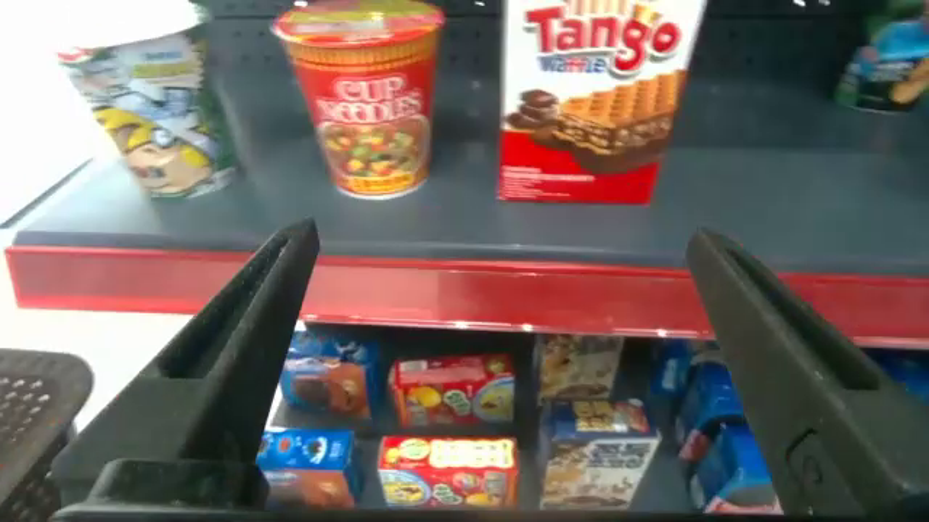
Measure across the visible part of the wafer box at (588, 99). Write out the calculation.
Real size ≈ 9.7 cm
Edges: (503, 97), (678, 103)
Size in the image = sqrt((678 - 503)^2 + (103 - 97)^2) = 175 px
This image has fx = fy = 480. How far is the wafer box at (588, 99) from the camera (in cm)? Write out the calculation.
Depth = focal length * real size / size in the image = 480 * 9.7 / 175 = 26.6 cm
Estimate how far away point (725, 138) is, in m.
0.38
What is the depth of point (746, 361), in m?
0.10
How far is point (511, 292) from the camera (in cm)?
27.0
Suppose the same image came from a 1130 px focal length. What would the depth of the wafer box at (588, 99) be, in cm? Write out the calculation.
Depth = focal length * real size / size in the image = 1130 * 9.7 / 175 = 62.6 cm
